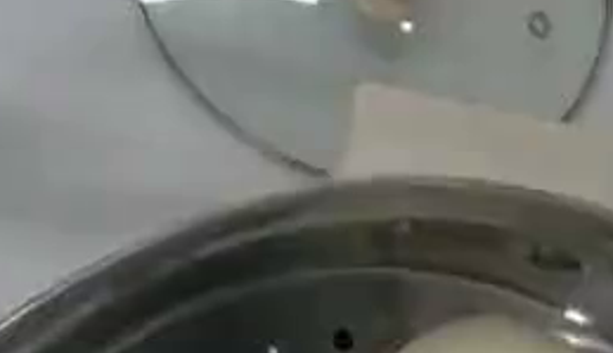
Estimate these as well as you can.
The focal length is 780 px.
What's farther from the viewpoint: the spot at pixel (72, 335) or the spot at pixel (396, 24)?
the spot at pixel (396, 24)
How far away from the viewer does the spot at pixel (457, 268) sit? A rough figure will do.
0.22 m
What distance separates the spot at pixel (294, 148) from the camera? A rough figure will do.
0.42 m
What's the camera's distance to the spot at pixel (386, 76)? A rough figure will do.
0.44 m
Report the depth value at the spot at pixel (488, 140). A rough figure will do.
0.21 m
Kindly provide the distance between the spot at pixel (294, 148) and the spot at pixel (457, 268). A rough figure will do.
0.21 m
How far does the spot at pixel (424, 48) lie from the point of view of this shot? A rough figure will do.
0.45 m
